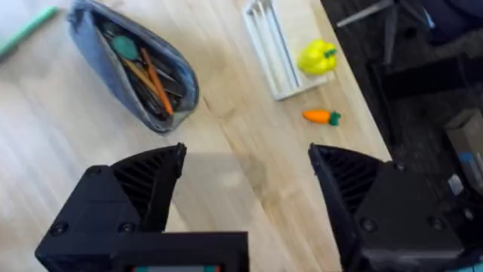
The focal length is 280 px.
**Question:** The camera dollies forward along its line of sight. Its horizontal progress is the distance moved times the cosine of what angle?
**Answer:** 74 degrees

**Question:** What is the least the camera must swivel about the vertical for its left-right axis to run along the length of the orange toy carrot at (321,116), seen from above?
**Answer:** 9 degrees

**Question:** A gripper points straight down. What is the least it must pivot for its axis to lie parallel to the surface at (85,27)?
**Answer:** 32 degrees

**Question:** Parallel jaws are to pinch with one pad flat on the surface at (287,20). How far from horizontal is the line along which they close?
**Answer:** 85 degrees

